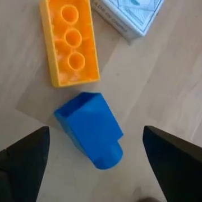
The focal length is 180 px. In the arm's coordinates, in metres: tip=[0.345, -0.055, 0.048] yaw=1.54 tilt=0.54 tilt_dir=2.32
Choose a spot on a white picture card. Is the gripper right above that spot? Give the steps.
White picture card: at (131, 13)
Going straight down, the gripper lands at: (85, 129)
Error right in the image ≈ 0.044 m
Error up in the image ≈ 0.091 m
Image right, in the arm's axes = (cos(yaw), sin(yaw)) = (cos(1.54), sin(1.54)) = (0.031, 1.000)
Image up, in the arm's axes = (-sin(yaw), cos(yaw)) = (-1.000, 0.031)
Move = error right * image right + error up * image up = 0.044 * (0.031, 1.000) + 0.091 * (-1.000, 0.031) = (-0.090, 0.047) m
New position = tip + move = (0.345, -0.055) + (-0.090, 0.047) = (0.255, -0.008) m
Distance to move = sqrt((-0.090)^2 + 0.047^2) = 0.102 m
Lined up (within 0.02 m)? 0.102 >= 0.02, so no
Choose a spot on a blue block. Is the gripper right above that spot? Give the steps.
Blue block: at (91, 130)
Going straight down, the gripper lands at: (85, 129)
Error right in the image ≈ 0.005 m
Error up in the image ≈ -0.001 m
Image right, in the arm's axes = (cos(yaw), sin(yaw)) = (cos(1.54), sin(1.54)) = (0.031, 1.000)
Image up, in the arm's axes = (-sin(yaw), cos(yaw)) = (-1.000, 0.031)
Move = error right * image right + error up * image up = 0.005 * (0.031, 1.000) + (-0.001) * (-1.000, 0.031) = (0.001, 0.005) m
New position = tip + move = (0.345, -0.055) + (0.001, 0.005) = (0.346, -0.050) m
Distance to move = sqrt(0.001^2 + 0.005^2) = 0.005 m
Lined up (within 0.02 m)? 0.005 < 0.02, so yes
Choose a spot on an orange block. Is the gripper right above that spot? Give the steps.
Orange block: at (68, 41)
Going straight down, the gripper lands at: (85, 129)
Error right in the image ≈ -0.009 m
Error up in the image ≈ 0.061 m
Image right, in the arm's axes = (cos(yaw), sin(yaw)) = (cos(1.54), sin(1.54)) = (0.031, 1.000)
Image up, in the arm's axes = (-sin(yaw), cos(yaw)) = (-1.000, 0.031)
Move = error right * image right + error up * image up = -0.009 * (0.031, 1.000) + 0.061 * (-1.000, 0.031) = (-0.061, -0.007) m
New position = tip + move = (0.345, -0.055) + (-0.061, -0.007) = (0.284, -0.062) m
Distance to move = sqrt((-0.061)^2 + (-0.007)^2) = 0.061 m
Lined up (within 0.02 m)? 0.061 >= 0.02, so no
